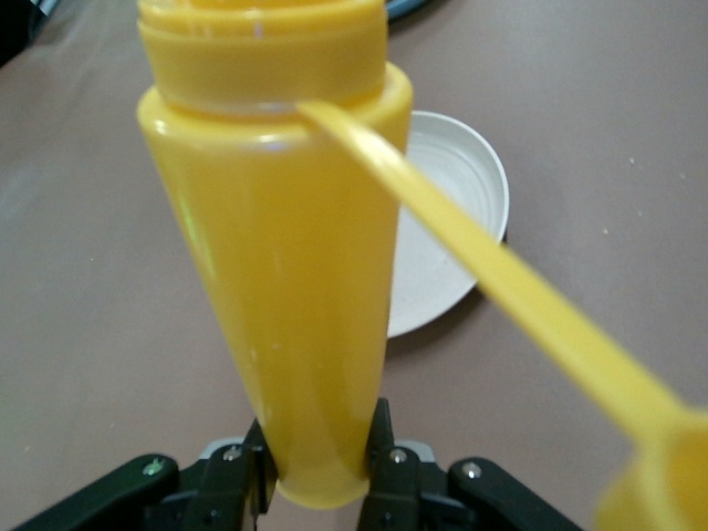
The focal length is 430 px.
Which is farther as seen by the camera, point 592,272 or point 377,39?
point 592,272

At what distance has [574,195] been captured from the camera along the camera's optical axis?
29.4cm

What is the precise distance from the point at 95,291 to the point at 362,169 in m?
0.46

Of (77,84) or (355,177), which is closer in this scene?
(355,177)

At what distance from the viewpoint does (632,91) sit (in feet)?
1.02

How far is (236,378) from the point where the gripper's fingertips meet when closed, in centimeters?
18.9

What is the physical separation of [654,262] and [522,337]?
0.297 feet

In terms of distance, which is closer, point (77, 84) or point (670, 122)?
point (670, 122)

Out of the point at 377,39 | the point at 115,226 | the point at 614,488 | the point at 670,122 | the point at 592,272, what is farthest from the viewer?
the point at 115,226

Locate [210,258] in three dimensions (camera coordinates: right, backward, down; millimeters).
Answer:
(-28, -81, -2)

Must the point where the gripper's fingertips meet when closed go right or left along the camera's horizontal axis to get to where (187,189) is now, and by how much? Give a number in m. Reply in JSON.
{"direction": "left", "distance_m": 0.017}

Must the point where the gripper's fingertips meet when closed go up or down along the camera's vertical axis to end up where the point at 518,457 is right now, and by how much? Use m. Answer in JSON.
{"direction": "down", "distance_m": 0.047}

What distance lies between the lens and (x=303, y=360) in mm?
99

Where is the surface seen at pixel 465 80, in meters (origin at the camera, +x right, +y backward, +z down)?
(0.096, -0.377, -0.166)

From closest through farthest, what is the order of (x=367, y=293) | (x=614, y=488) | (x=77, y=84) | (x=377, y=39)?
(x=377, y=39), (x=367, y=293), (x=614, y=488), (x=77, y=84)

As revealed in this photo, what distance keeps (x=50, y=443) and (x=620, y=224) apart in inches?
19.16

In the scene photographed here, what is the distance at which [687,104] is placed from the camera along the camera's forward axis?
29.2 cm

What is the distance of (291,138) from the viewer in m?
0.06

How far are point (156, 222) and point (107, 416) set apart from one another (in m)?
0.20

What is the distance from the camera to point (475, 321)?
11.07 inches

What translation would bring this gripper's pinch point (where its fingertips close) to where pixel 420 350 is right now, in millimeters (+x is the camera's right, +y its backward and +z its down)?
(54, -123, -4)

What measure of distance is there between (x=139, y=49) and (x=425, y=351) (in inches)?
25.61

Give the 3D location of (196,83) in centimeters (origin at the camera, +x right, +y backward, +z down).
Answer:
(-2.4, -6.3, -2.7)

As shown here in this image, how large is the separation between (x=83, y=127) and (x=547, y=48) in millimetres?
602

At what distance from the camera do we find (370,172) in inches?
2.80

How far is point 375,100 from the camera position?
0.07 m

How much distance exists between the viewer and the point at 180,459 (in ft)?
1.04
